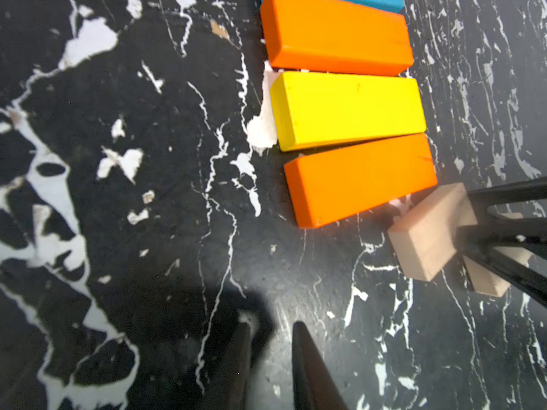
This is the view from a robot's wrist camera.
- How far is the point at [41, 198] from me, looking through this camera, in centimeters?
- 7.8 centimeters.
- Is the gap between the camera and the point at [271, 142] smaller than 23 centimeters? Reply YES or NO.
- YES.
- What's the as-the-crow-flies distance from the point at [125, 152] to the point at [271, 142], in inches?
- 2.3 inches.
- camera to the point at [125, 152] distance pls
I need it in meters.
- 0.089 meters.
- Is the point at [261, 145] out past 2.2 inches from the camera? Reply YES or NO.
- YES.
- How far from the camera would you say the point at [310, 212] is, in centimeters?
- 10.3 centimeters.
